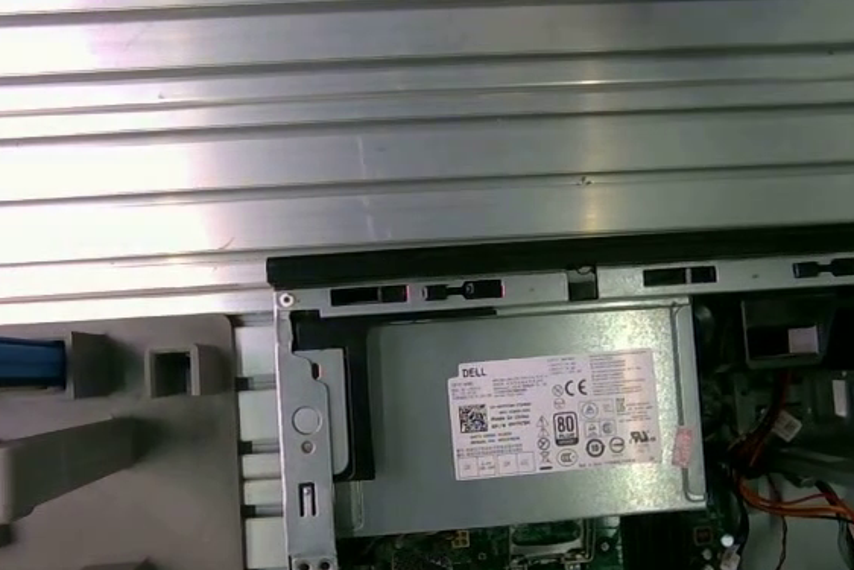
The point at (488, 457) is 6.2 in above the table.
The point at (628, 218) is 0.0 in above the table.
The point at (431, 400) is 6.2 in above the table.
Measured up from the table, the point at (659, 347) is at 6.2 in.
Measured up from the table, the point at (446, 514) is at 6.2 in.
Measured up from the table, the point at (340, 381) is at 6.7 in.
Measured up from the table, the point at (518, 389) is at 6.2 in.
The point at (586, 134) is 0.0 in above the table.
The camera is 14.9 in above the table.
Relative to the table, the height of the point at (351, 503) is 6.3 in.
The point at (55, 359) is 2.0 in above the table.
